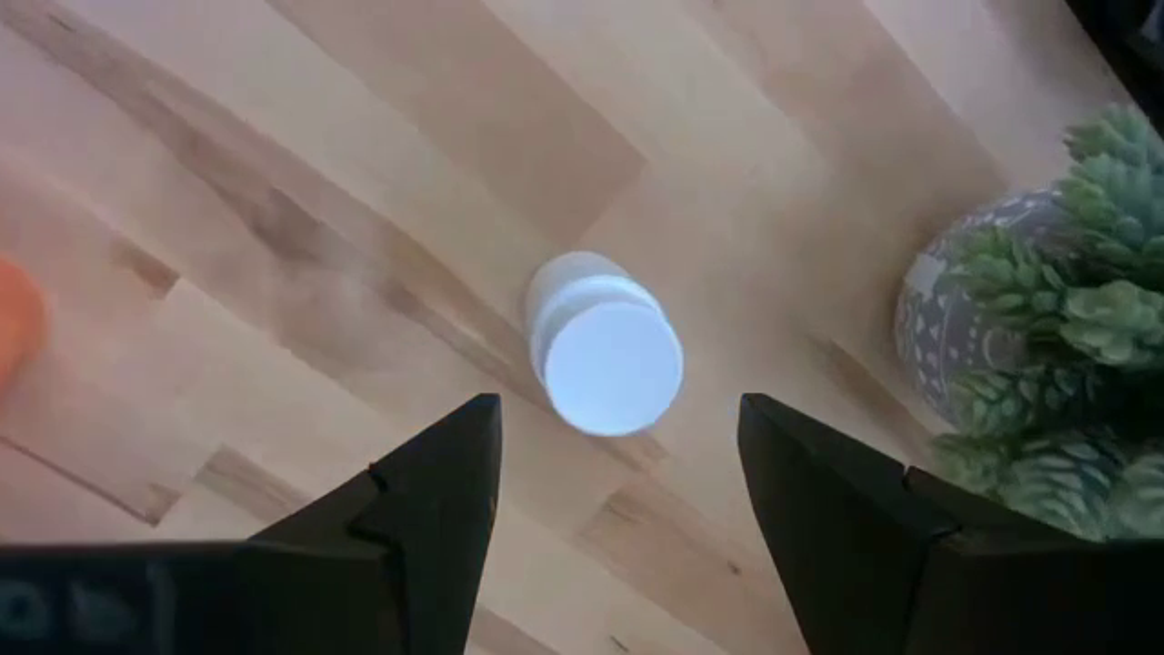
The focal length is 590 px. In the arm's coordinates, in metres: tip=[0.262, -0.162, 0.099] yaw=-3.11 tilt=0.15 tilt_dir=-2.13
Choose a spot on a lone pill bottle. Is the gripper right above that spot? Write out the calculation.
Lone pill bottle: at (604, 355)
Going straight down, the gripper lands at: (607, 362)
Gap right in the image ≈ -0.001 m
Gap up in the image ≈ 0.001 m
Image right, in the arm's axes = (cos(yaw), sin(yaw)) = (cos(-3.11), sin(-3.11)) = (-1.000, -0.032)
Image up, in the arm's axes = (-sin(yaw), cos(yaw)) = (0.032, -1.000)
Move = gap right × image right + gap up × image up = -0.001 × (-1.000, -0.032) + 0.001 × (0.032, -1.000) = (0.001, -0.001) m
New position = tip + move = (0.262, -0.162) + (0.001, -0.001) = (0.263, -0.163) m
Length of the move = √(0.001² + (-0.001)²) = 0.001 m
Lined up (within 0.02 m)? 0.001 < 0.02, so yes
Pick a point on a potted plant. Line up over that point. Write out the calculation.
Potted plant: at (1050, 310)
Going straight down, the gripper lands at: (607, 362)
Gap right in the image ≈ 0.108 m
Gap up in the image ≈ 0.015 m
Image right, in the arm's axes = (cos(yaw), sin(yaw)) = (cos(-3.11), sin(-3.11)) = (-1.000, -0.032)
Image up, in the arm's axes = (-sin(yaw), cos(yaw)) = (0.032, -1.000)
Move = gap right × image right + gap up × image up = 0.108 × (-1.000, -0.032) + 0.015 × (0.032, -1.000) = (-0.108, -0.018) m
New position = tip + move = (0.262, -0.162) + (-0.108, -0.018) = (0.154, -0.180) m
Length of the move = √((-0.108)² + (-0.018)²) = 0.109 m
Already lined up (within 0.02 m)? 0.109 ≥ 0.02, so no
